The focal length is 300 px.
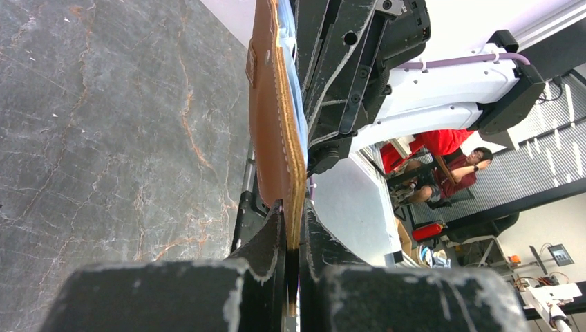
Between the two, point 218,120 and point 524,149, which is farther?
point 524,149

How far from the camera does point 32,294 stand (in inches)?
7.94

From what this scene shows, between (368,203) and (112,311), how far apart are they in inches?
31.93

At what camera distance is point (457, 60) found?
0.358 metres

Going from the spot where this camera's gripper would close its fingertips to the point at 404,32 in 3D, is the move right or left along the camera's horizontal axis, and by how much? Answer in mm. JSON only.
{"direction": "right", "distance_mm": 98}

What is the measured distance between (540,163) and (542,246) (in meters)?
1.076

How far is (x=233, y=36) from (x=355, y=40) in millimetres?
482

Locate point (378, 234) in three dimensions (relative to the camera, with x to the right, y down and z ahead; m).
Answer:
(0.208, 0.174, 0.771)

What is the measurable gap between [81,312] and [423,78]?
0.375 meters

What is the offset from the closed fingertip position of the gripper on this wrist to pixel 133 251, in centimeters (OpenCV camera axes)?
(-14.6, 5.7, 11.7)

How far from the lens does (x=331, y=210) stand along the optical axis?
613 mm

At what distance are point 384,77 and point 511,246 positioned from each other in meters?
4.708

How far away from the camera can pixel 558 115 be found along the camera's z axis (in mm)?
4068

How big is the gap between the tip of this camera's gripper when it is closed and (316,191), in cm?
44.5

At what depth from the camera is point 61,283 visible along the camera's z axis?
21.6 centimetres

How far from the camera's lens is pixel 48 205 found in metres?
0.229

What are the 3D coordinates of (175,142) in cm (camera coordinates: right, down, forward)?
(-14.8, -3.0, 35.9)

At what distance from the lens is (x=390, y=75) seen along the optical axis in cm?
33.8

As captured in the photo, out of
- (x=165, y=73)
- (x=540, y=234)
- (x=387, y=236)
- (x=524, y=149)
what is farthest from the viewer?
(x=524, y=149)

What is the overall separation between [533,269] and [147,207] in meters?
4.893

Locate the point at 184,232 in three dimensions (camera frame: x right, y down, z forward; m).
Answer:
(-0.121, 0.069, 0.316)

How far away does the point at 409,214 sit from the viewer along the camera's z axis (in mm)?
4283

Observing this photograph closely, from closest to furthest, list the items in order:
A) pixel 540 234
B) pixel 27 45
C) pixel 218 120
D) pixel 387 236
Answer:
pixel 27 45 → pixel 218 120 → pixel 387 236 → pixel 540 234

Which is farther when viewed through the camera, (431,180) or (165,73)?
(431,180)

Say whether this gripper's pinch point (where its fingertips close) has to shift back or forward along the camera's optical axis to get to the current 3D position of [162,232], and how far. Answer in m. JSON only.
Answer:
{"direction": "forward", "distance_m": 0.147}

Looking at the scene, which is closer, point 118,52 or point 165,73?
point 118,52

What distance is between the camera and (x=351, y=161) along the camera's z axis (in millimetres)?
840
